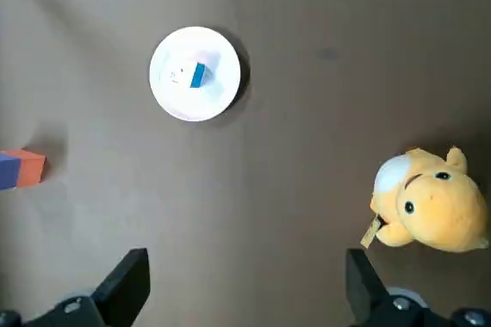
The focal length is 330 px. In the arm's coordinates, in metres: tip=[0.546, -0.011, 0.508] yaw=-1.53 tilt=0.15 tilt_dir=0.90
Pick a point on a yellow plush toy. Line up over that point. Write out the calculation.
Yellow plush toy: pixel (425, 201)
Going straight down, the gripper lands at: (294, 157)
Gap right in the image ~ 0.178 m
Gap up in the image ~ -0.040 m
Image right, in the arm's axes = (cos(yaw), sin(yaw)) = (cos(-1.53), sin(-1.53)) = (0.041, -0.999)
Image up, in the arm's axes = (-sin(yaw), cos(yaw)) = (0.999, 0.041)
Move = gap right * image right + gap up * image up = 0.178 * (0.041, -0.999) + (-0.040) * (0.999, 0.041) = (-0.033, -0.179) m
Target = tip + move = (0.546, -0.011) + (-0.033, -0.179) = (0.513, -0.190) m
Length of the move = sqrt((-0.033)**2 + (-0.179)**2) = 0.182 m
Already lined up (within 0.02 m)? 0.182 >= 0.02, so no
